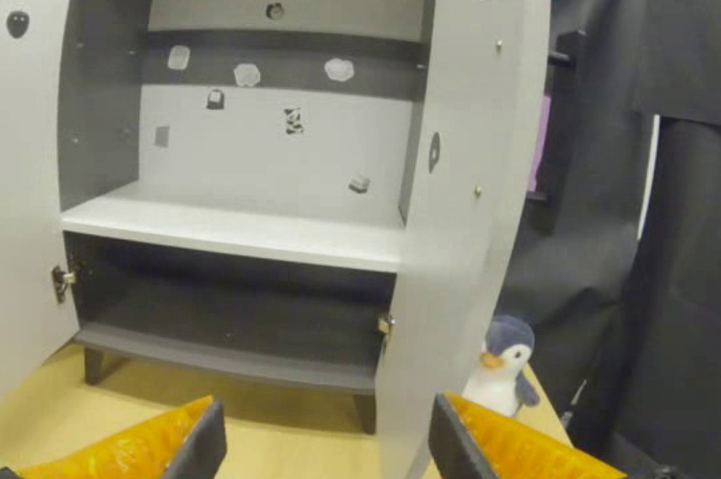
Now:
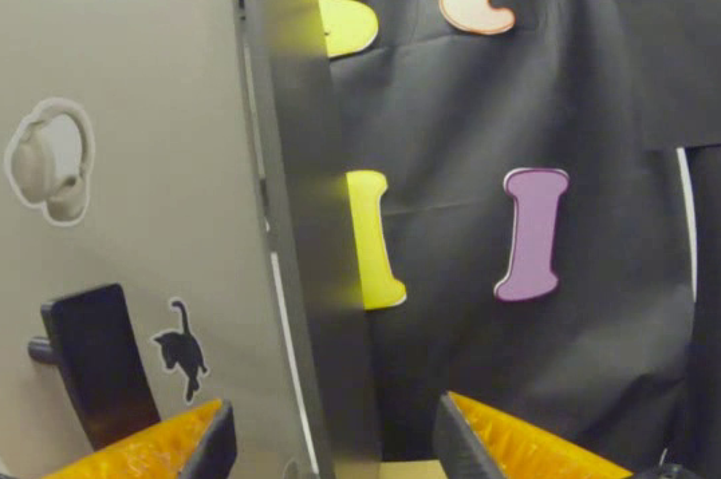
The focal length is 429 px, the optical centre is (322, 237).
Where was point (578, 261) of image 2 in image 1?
[558, 183]
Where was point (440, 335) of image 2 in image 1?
hidden
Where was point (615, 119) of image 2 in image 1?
[615, 81]
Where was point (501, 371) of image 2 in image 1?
hidden
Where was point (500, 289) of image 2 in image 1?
hidden
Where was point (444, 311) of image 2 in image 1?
hidden
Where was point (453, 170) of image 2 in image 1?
hidden
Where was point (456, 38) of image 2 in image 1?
out of view
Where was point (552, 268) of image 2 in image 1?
[538, 177]
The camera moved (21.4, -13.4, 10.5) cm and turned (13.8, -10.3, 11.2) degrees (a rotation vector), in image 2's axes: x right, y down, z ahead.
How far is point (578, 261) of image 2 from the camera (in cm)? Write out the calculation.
Match in image 1: (558, 183)
Lens distortion: too large to triangulate
Depth by eye ≈ 74.5 cm
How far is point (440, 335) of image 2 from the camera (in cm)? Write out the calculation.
Match in image 1: hidden, so can't triangulate
Depth by eye ≈ 81.2 cm
